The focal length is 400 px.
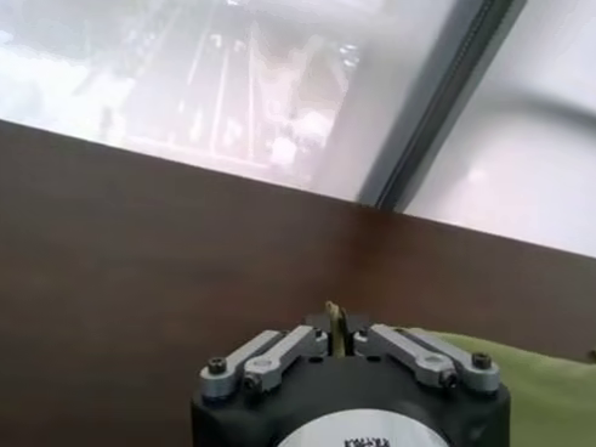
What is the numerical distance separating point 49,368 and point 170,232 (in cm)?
13.5

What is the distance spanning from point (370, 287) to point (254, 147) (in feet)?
1.02

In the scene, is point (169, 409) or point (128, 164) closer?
point (169, 409)

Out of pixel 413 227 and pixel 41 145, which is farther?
pixel 413 227

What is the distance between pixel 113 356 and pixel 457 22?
532mm

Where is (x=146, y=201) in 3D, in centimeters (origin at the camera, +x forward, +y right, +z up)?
(36.5, -13.5, 2.0)

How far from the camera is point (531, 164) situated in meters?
0.64

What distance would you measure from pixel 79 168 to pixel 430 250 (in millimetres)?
358

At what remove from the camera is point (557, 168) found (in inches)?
25.60

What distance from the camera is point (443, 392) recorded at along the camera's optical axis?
14.3 centimetres

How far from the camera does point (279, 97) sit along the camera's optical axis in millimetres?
550

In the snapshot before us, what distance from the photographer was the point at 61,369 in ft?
0.80

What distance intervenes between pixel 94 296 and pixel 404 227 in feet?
1.04

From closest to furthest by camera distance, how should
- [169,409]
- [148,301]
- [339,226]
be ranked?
[169,409] → [148,301] → [339,226]

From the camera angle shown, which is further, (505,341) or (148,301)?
(505,341)

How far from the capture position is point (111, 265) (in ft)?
1.00

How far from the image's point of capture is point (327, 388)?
0.15 m

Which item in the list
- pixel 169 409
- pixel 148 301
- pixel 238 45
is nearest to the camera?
pixel 169 409

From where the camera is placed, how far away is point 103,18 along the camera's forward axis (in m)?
0.48

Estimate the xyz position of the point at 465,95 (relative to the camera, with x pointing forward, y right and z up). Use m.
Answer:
(0.562, 0.242, 0.185)

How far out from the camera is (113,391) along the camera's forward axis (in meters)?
0.24

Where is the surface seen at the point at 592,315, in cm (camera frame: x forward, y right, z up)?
(43.6, 34.0, -10.6)

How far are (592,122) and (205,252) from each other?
63.1 cm
